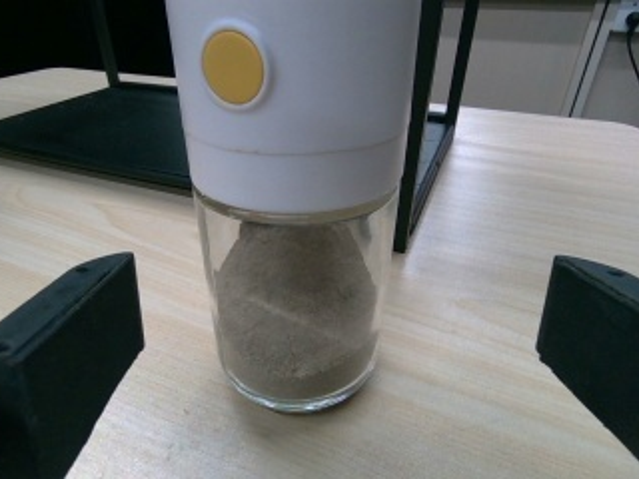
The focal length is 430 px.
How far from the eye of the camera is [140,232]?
0.24 metres

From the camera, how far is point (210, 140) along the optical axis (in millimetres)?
95

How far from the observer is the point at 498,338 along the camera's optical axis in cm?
18.0

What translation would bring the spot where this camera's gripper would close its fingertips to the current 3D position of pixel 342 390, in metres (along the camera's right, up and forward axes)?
(0.004, -0.040, 0.027)

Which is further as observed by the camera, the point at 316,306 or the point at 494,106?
the point at 494,106

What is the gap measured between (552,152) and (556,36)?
3.819ft

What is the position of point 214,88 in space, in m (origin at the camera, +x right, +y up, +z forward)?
(-0.021, 0.031, 0.087)

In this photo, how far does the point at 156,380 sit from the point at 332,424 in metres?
0.07

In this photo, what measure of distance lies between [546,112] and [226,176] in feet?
5.01

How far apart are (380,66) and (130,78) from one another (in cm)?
58.5

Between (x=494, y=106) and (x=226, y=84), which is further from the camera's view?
(x=494, y=106)

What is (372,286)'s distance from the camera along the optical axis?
0.12 meters

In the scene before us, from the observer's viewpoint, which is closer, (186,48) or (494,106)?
(186,48)

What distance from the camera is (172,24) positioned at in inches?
3.55

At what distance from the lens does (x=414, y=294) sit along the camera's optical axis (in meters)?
0.20

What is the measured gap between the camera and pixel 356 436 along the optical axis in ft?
0.46

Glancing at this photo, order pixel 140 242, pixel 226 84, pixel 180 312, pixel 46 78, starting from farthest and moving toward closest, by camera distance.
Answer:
pixel 46 78, pixel 140 242, pixel 180 312, pixel 226 84

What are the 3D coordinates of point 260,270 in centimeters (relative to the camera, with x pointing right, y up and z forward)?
(-1.5, -0.8, 11.0)

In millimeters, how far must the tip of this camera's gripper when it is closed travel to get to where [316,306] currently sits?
10

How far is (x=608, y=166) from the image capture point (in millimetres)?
333

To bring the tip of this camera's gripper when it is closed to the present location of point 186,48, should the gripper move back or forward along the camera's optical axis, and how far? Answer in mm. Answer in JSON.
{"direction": "back", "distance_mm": 25}

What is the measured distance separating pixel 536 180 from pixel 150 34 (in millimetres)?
1316

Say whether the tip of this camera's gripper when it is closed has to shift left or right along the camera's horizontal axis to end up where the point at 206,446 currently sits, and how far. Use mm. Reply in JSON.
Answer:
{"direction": "left", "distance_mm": 39}

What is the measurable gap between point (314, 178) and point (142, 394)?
0.11 m

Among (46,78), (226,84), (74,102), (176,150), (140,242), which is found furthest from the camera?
(46,78)

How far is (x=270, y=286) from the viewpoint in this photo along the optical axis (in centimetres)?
11.2

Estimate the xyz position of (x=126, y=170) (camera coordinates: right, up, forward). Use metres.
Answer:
(-0.132, 0.047, 0.290)
